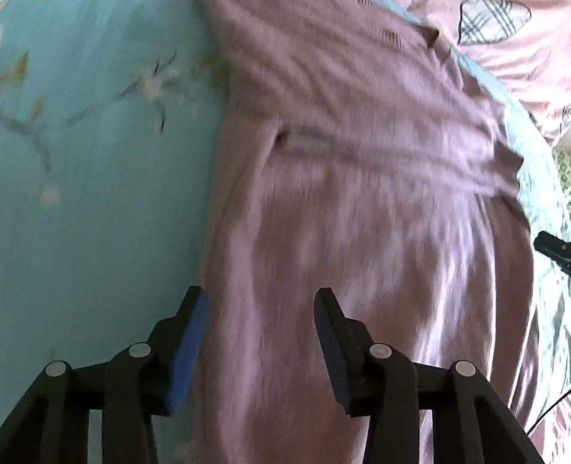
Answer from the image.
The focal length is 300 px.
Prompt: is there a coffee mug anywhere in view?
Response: No, there's no coffee mug in view.

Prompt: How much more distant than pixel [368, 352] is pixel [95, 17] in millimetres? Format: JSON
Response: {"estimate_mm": 85}

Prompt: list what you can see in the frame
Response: A mauve garment, a turquoise patterned sheet, some pale pink patterned fabric in the top right corner, and black gripper parts.

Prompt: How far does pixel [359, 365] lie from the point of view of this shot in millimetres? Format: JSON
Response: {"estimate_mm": 76}

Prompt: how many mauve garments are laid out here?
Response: There is one mauve garment.

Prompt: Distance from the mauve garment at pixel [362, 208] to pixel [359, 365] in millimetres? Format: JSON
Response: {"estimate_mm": 155}

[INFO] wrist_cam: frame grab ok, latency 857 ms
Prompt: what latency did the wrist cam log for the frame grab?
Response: The logged latency was 857 ms.

